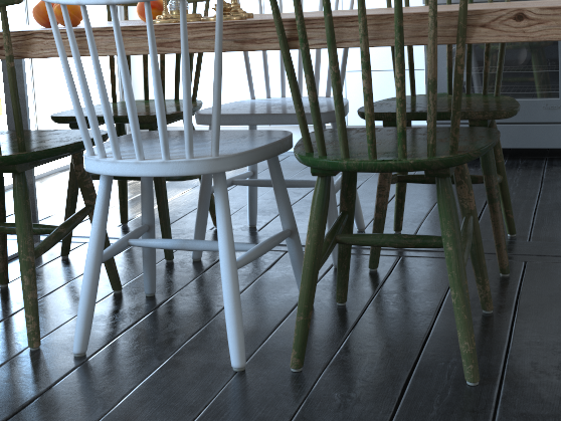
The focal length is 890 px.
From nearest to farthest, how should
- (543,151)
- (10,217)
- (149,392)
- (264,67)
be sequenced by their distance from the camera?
1. (149,392)
2. (264,67)
3. (10,217)
4. (543,151)

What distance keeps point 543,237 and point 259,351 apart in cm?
115

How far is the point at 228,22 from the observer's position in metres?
1.75

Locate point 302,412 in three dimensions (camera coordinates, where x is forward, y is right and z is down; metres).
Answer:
(1.68, 0.04, 0.37)

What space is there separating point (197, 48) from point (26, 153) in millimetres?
500

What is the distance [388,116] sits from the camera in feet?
7.77

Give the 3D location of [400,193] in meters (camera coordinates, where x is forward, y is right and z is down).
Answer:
(2.78, 0.38, -0.06)

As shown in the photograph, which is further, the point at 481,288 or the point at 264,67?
the point at 264,67

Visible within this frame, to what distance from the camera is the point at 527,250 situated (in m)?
2.58

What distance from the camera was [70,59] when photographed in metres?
14.1

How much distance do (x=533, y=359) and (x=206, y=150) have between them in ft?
2.64

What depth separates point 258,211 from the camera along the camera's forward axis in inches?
128

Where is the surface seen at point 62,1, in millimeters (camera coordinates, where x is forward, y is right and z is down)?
(1744, -437, -419)

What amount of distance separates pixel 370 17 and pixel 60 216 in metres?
1.99

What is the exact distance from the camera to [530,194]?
10.8 feet

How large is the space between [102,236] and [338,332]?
1.88 feet

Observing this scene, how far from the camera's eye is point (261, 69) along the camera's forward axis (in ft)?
14.3

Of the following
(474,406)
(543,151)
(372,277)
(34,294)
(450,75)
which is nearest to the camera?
(474,406)

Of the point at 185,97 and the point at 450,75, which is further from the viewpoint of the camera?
the point at 450,75

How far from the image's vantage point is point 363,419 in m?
1.64

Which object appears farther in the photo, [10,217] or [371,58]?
[371,58]

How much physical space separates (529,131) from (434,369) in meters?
2.29

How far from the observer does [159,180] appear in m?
2.65
